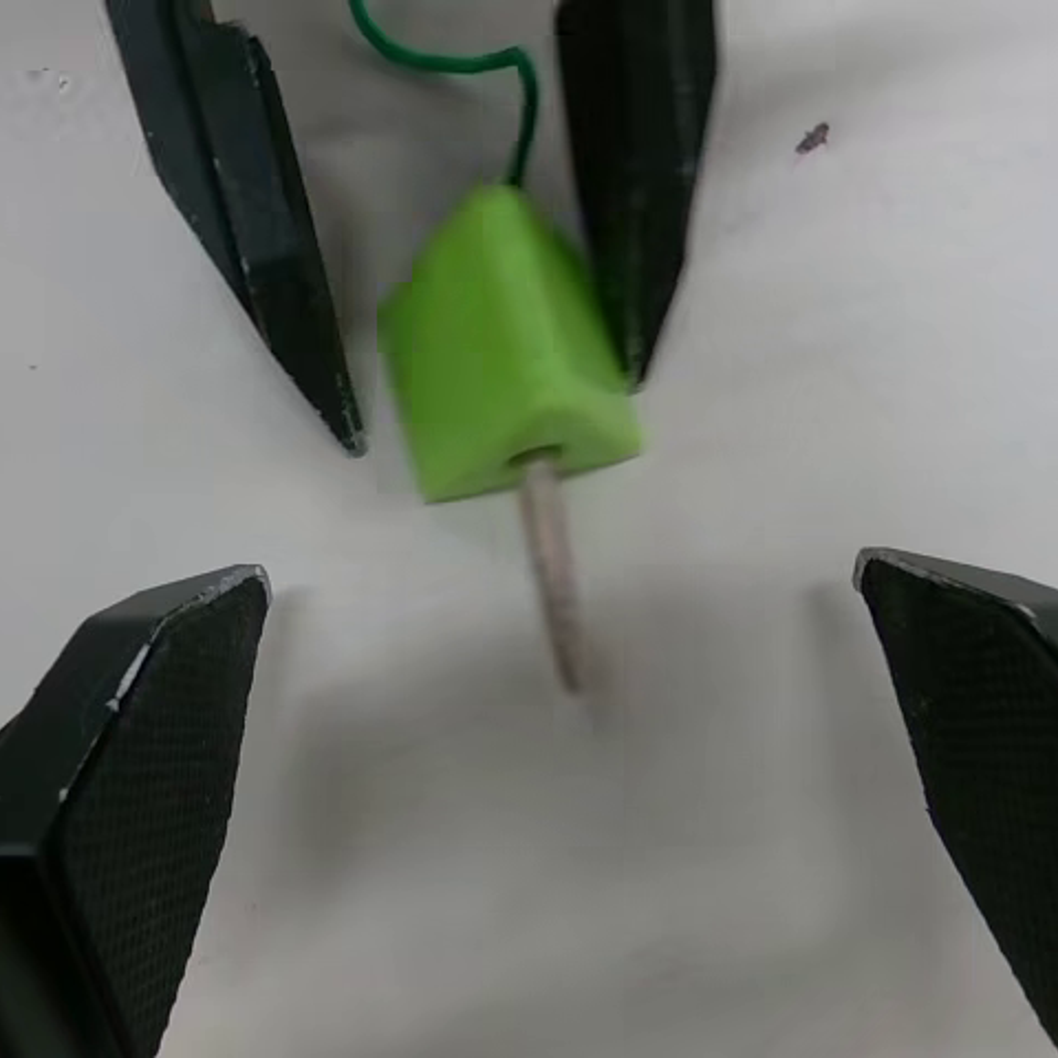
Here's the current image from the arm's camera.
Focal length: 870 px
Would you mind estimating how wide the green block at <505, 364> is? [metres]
roughly 0.029 metres

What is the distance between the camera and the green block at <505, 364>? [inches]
Approximately 3.9 inches.

